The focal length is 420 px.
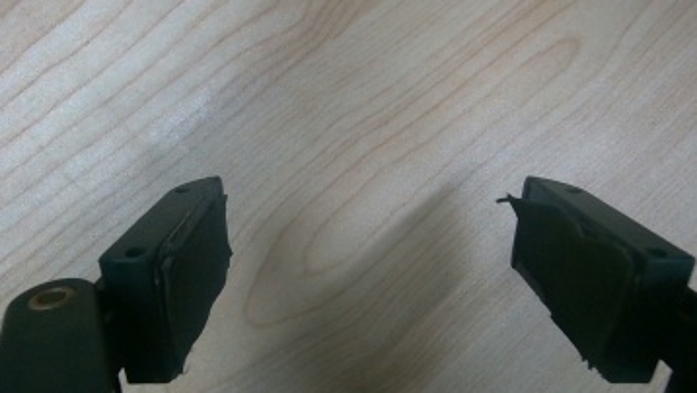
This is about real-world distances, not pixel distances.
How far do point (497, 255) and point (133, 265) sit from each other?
0.314ft

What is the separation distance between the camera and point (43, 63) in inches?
4.67

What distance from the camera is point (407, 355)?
4.68 inches

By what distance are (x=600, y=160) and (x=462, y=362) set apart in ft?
0.236

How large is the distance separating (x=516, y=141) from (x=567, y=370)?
0.224ft

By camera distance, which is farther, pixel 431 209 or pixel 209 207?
pixel 431 209

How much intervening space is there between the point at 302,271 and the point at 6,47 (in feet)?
0.345

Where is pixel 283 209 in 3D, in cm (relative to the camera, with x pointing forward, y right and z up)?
(12.0, -1.9, -0.4)

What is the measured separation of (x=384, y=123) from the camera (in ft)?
0.402

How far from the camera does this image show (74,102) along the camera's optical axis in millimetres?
118

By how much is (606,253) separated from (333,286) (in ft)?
0.227

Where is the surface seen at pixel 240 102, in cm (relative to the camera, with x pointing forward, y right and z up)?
(12.1, -3.1, 2.7)

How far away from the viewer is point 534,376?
0.395 ft

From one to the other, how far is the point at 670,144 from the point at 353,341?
0.111 m

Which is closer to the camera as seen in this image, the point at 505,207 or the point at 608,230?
the point at 608,230

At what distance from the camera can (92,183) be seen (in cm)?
11.7

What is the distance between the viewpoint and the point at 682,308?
0.222ft

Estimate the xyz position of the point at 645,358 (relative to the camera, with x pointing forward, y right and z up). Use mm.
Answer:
(71, 50, -28)

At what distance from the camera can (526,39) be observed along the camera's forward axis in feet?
0.416

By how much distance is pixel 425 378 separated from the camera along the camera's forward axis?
11.9 cm

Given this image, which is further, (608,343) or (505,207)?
(505,207)
